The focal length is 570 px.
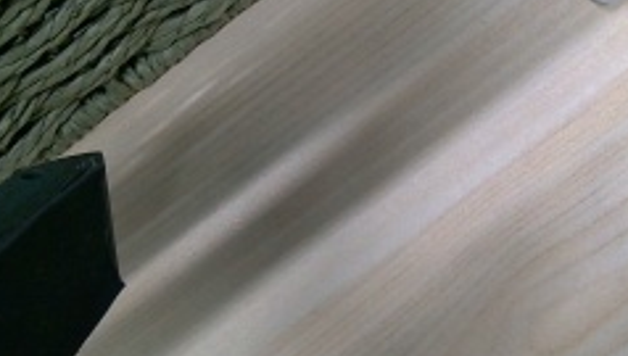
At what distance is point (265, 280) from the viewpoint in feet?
0.466

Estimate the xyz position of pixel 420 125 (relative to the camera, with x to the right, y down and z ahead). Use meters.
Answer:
(0.027, -0.013, 0.140)

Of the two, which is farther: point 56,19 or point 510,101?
point 510,101

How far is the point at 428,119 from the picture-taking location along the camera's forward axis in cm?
14.0

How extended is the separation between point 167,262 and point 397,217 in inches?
2.31

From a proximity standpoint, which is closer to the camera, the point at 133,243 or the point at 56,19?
the point at 56,19

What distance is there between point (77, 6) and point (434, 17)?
3.21 inches

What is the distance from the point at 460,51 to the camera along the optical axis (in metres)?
0.140

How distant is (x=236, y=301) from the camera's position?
0.143m

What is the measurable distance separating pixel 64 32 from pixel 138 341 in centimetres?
7.6

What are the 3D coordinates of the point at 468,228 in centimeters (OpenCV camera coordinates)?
(3.7, 1.2, 13.5)

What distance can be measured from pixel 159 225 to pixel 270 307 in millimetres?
35

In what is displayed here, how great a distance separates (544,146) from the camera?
134mm

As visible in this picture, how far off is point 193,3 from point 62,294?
0.260ft

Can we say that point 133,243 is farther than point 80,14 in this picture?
Yes

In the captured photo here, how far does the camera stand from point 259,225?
0.473ft

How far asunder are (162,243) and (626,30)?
127mm

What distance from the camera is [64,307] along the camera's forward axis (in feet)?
0.270

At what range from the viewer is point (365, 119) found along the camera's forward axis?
0.468ft

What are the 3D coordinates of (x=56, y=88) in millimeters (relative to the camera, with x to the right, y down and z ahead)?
(-57, -20, 132)

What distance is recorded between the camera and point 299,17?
149 mm
